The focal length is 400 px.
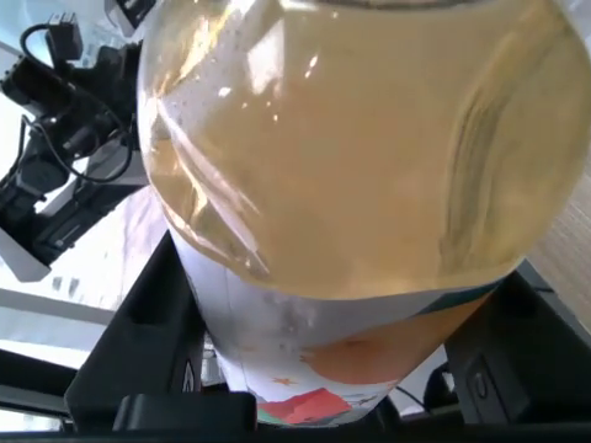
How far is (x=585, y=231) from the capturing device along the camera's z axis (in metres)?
0.364

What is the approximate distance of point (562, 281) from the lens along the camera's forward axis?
0.363 m

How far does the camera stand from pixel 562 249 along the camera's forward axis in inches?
14.62

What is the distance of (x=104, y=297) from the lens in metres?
1.827

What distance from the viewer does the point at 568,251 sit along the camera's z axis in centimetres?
36.8
